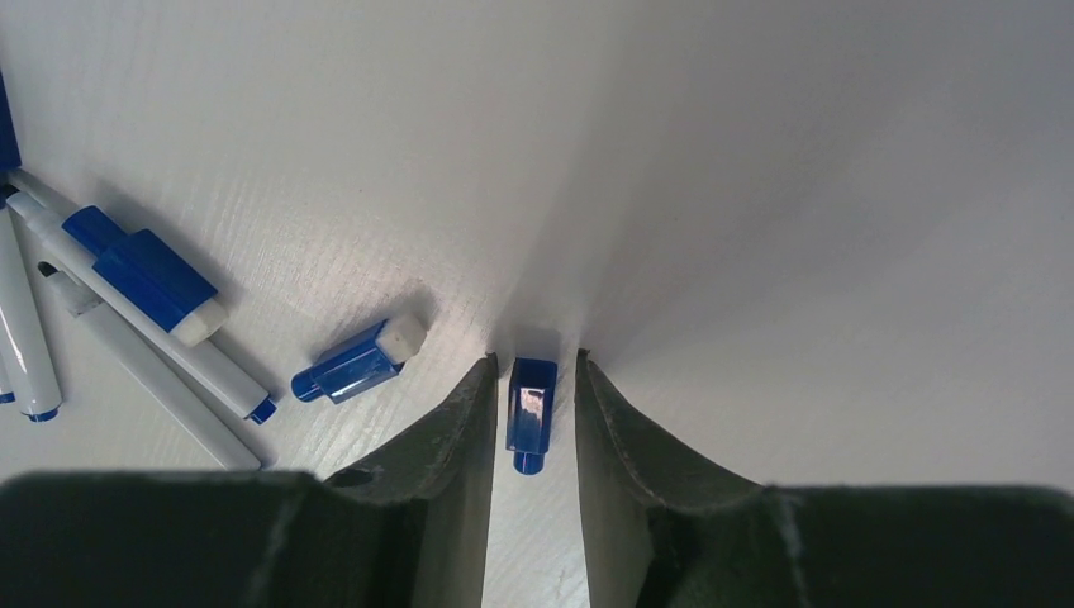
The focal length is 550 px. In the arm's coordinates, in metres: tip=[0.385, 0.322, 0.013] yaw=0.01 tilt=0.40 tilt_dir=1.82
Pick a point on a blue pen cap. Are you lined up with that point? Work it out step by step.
Blue pen cap: at (531, 392)
Spot straight below the gripper: (535, 366)
Error right in the image ≈ -0.001 m
Error up in the image ≈ -0.004 m
Image right, in the arm's axes = (cos(yaw), sin(yaw)) = (cos(0.01), sin(0.01)) = (1.000, 0.010)
Image up, in the arm's axes = (-sin(yaw), cos(yaw)) = (-0.010, 1.000)
Move = error right × image right + error up × image up = -0.001 × (1.000, 0.010) + (-0.004) × (-0.010, 1.000) = (-0.001, -0.004) m
Goal = tip + move = (0.385, 0.322) + (-0.001, -0.004) = (0.384, 0.318) m
Length of the move = √((-0.001)² + (-0.004)²) = 0.004 m
Lined up (within 0.02 m)? 0.004 < 0.02, so yes
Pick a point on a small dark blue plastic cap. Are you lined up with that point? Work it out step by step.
Small dark blue plastic cap: at (262, 412)
Spot straight below the gripper: (535, 366)
Error right in the image ≈ -0.080 m
Error up in the image ≈ -0.018 m
Image right, in the arm's axes = (cos(yaw), sin(yaw)) = (cos(0.01), sin(0.01)) = (1.000, 0.010)
Image up, in the arm's axes = (-sin(yaw), cos(yaw)) = (-0.010, 1.000)
Move = error right × image right + error up × image up = -0.080 × (1.000, 0.010) + (-0.018) × (-0.010, 1.000) = (-0.080, -0.019) m
Goal = tip + move = (0.385, 0.322) + (-0.080, -0.019) = (0.305, 0.303) m
Length of the move = √((-0.080)² + (-0.019)²) = 0.082 m
Lined up (within 0.02 m)? 0.082 ≥ 0.02, so no
